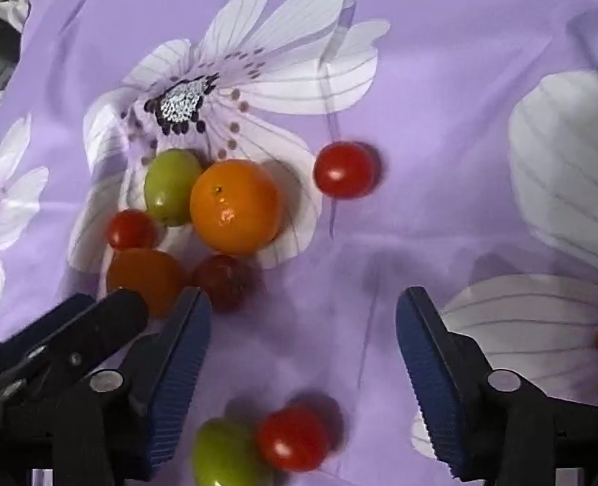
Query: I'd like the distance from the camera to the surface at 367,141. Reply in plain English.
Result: In camera coordinates, the surface at 367,141 has a depth of 0.206 m.
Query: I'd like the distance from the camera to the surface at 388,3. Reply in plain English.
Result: In camera coordinates, the surface at 388,3 has a depth of 0.227 m.
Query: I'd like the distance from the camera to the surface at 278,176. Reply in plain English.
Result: In camera coordinates, the surface at 278,176 has a depth of 0.230 m.
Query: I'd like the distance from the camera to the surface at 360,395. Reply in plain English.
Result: In camera coordinates, the surface at 360,395 has a depth of 0.175 m.
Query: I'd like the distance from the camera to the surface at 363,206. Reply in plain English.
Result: In camera coordinates, the surface at 363,206 has a depth of 0.204 m.
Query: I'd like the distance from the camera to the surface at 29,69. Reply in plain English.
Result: In camera coordinates, the surface at 29,69 has a depth of 0.433 m.
